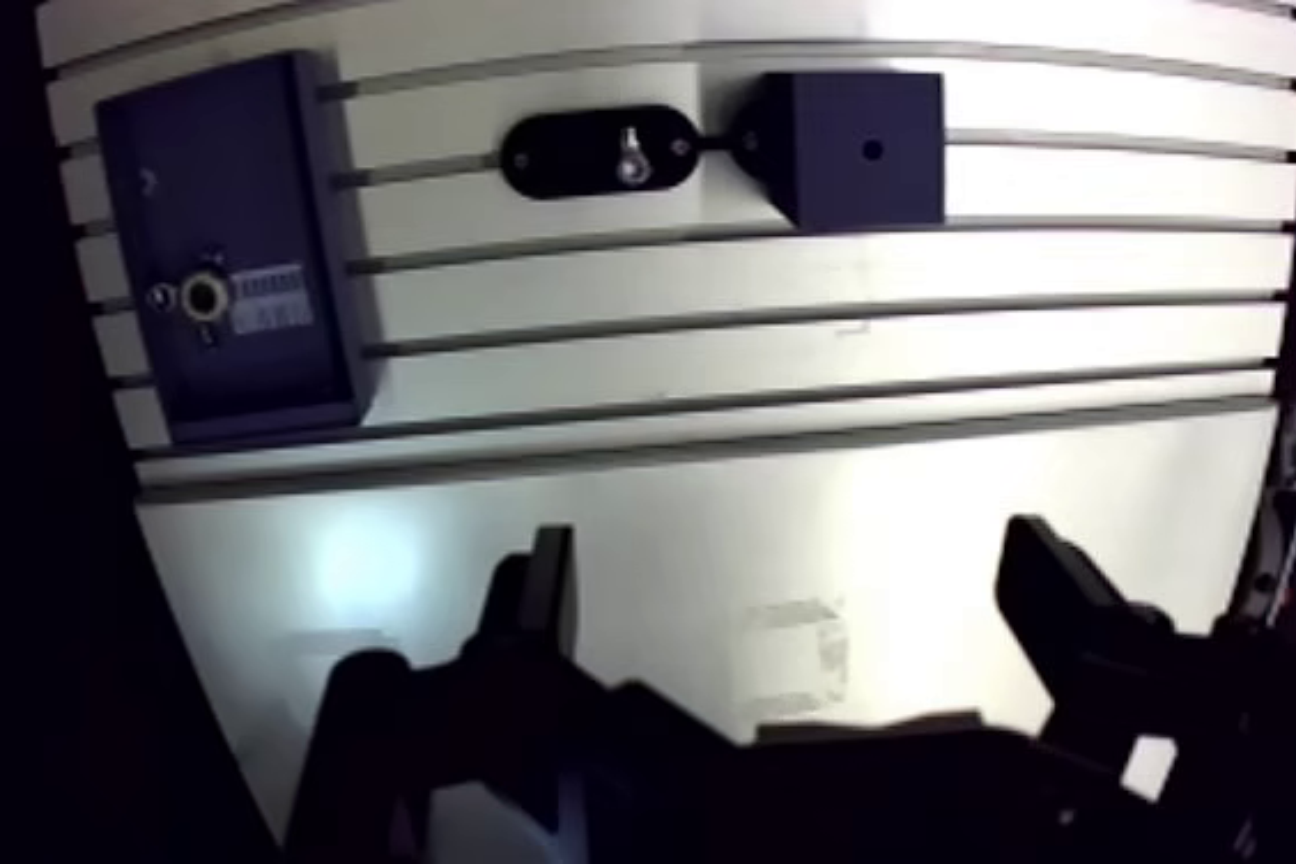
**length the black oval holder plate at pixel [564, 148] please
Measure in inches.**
~4.1 in

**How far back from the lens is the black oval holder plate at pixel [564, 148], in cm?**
~43.6 cm

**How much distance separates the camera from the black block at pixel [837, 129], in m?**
~0.380 m

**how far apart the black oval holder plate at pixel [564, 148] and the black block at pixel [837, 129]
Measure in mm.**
~141 mm

